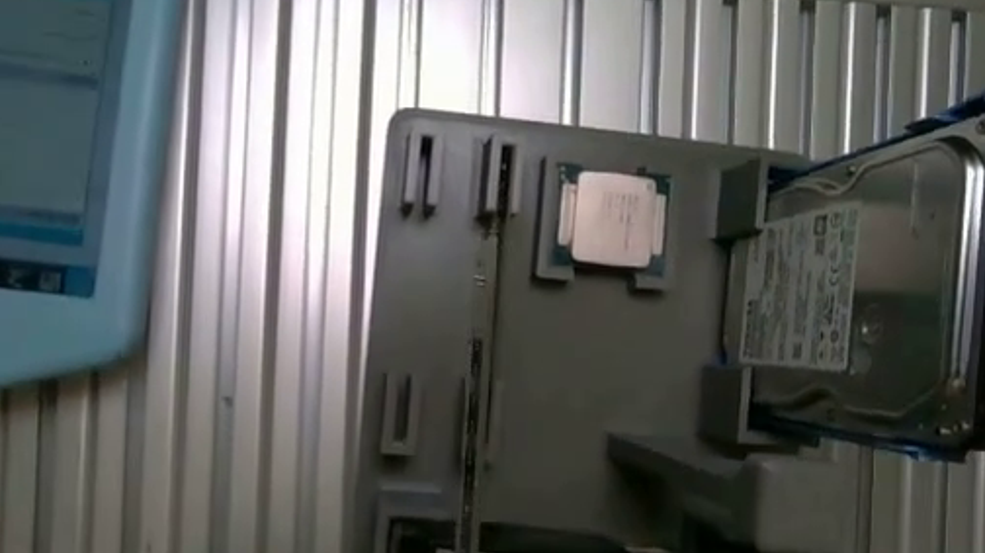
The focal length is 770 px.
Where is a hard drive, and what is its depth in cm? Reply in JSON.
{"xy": [868, 327], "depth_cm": 26.5}
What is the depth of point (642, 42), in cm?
38.1
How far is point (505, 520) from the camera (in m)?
0.364
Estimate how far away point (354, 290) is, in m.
0.367
